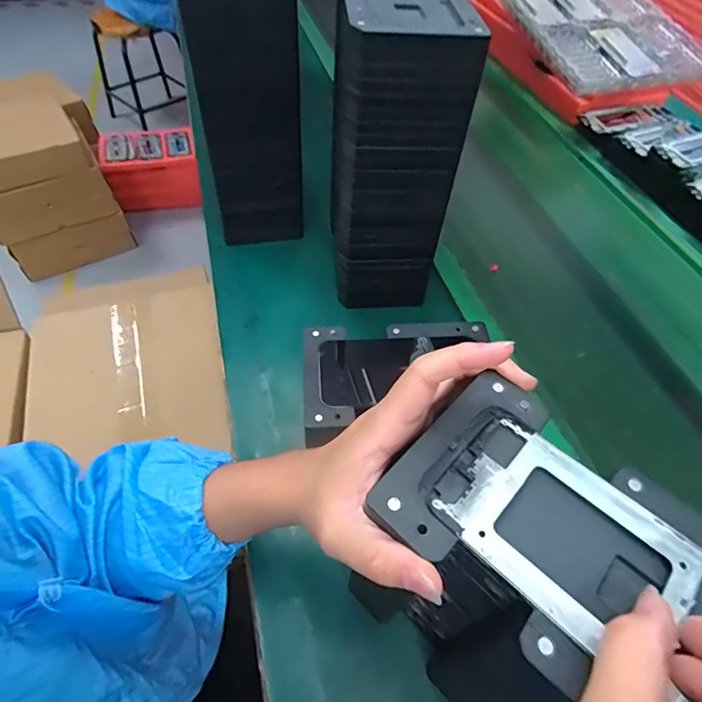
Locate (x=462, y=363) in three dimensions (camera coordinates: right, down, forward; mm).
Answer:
(56, 6, 230)

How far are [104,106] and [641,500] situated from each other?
289.6 cm

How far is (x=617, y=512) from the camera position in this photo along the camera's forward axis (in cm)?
22.8

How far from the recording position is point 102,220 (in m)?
1.60

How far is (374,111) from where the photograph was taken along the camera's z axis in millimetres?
388

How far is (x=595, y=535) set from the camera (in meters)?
0.23

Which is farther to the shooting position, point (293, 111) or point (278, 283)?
point (278, 283)

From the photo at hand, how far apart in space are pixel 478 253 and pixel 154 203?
156.2 cm

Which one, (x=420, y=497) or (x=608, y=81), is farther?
(x=608, y=81)

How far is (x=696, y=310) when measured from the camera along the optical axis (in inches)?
25.32

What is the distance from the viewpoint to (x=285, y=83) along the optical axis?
51.8 cm

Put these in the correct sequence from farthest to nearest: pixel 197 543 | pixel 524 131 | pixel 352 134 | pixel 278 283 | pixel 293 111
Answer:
pixel 524 131 → pixel 278 283 → pixel 293 111 → pixel 352 134 → pixel 197 543

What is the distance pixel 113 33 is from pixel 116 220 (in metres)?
1.06

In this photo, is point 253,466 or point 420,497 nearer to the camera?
point 420,497

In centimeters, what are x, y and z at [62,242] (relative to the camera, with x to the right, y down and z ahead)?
(-100.8, -38.0, 158.5)

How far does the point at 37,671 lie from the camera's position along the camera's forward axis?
24.8cm

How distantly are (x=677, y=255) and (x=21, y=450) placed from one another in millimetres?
870

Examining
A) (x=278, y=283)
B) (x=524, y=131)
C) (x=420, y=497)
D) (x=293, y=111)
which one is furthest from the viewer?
(x=524, y=131)

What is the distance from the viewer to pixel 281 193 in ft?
2.01

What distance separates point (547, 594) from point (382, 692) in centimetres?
23.7

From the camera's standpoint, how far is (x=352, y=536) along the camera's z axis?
0.23 m

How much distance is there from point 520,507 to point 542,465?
0.090 feet

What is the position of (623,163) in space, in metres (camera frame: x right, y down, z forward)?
(0.507, -0.350, 0.831)
